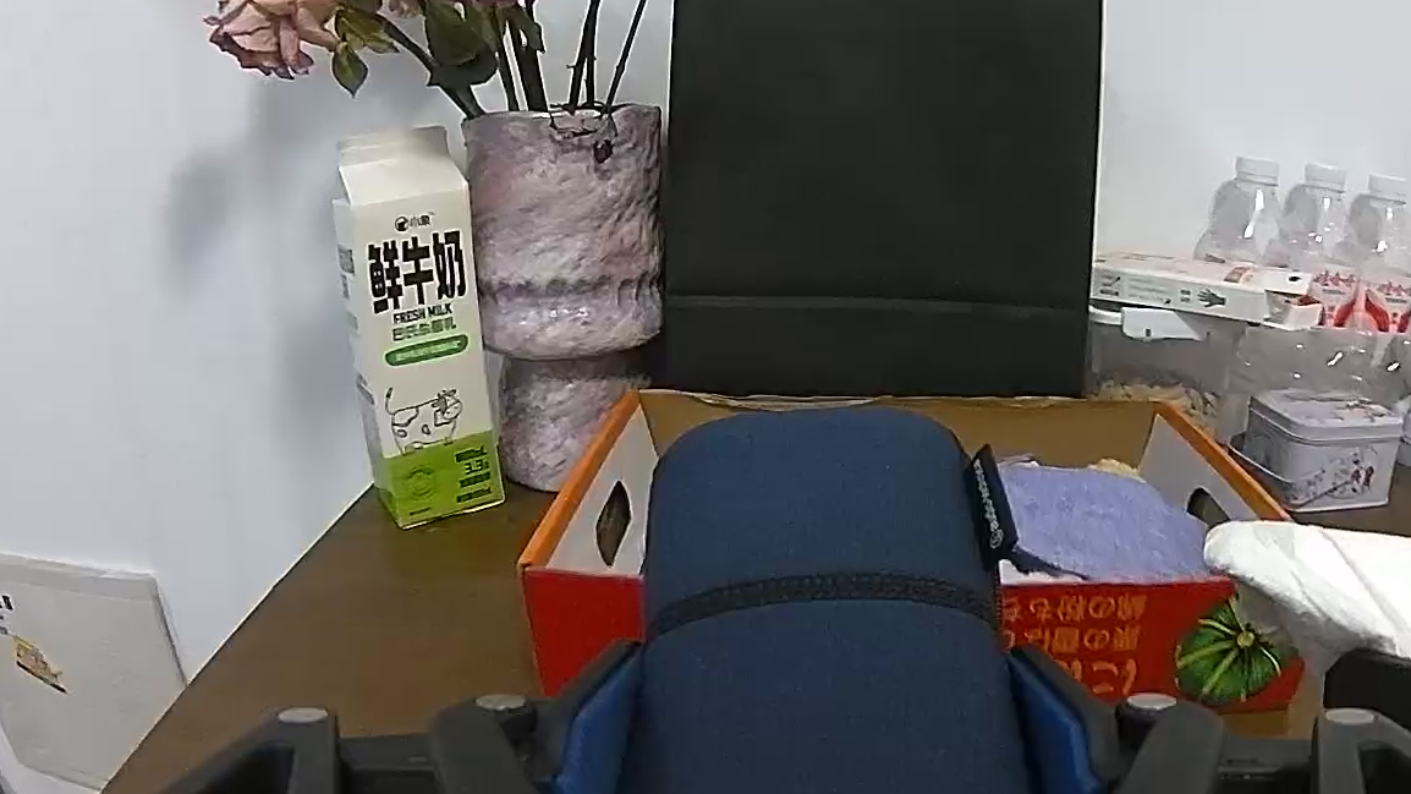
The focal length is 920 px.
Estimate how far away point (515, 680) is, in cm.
37.9
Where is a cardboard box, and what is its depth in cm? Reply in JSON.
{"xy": [1123, 638], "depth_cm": 33.9}
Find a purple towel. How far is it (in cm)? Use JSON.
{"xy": [1088, 523], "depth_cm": 40.6}
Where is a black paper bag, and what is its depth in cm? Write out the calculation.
Location: (884, 141)
Edges: (666, 174), (1093, 188)
Span in the image = sqrt((1093 - 666)**2 + (188 - 174)**2) = 427 px
Real span ~ 25.0 cm
Depth = focal length * real span / span in the image = 920 * 25.0 / 427 = 53.9 cm
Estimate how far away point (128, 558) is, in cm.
70.9
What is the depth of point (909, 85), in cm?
49.7
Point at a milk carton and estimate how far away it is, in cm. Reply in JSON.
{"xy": [402, 218], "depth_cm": 46.4}
